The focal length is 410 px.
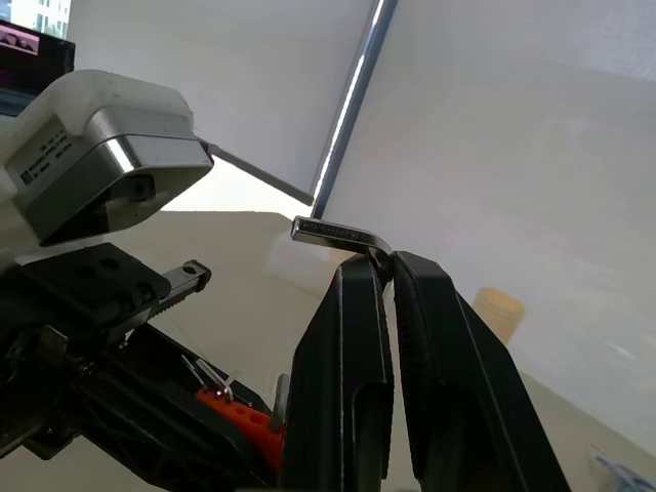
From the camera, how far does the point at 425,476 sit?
66 millimetres

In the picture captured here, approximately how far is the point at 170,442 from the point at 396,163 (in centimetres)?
81.5

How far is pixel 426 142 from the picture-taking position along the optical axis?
2.715 feet

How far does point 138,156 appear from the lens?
0.315 ft

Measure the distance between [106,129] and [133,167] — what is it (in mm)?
10

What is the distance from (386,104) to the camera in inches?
33.78

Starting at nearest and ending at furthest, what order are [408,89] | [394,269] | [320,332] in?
[320,332], [394,269], [408,89]

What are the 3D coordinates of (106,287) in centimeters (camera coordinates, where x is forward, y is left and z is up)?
(12.6, 6.8, -1.3)

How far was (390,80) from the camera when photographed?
2.786 ft

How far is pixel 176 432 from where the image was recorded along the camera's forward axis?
0.344ft

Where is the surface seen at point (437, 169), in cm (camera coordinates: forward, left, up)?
(82.2, -22.8, 15.3)

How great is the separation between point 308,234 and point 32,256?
8.1 cm

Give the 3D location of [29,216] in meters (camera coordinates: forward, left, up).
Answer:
(0.101, 0.075, 0.007)

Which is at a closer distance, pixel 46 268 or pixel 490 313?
pixel 46 268

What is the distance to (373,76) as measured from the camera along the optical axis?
2.841 ft

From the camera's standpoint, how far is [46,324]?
0.109 metres

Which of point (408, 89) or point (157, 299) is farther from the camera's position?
point (408, 89)

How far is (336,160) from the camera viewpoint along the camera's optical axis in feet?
3.043

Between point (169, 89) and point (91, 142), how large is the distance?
34 mm

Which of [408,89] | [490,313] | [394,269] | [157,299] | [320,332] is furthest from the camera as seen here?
[408,89]

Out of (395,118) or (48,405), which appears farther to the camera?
(395,118)

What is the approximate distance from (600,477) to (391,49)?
78.8cm
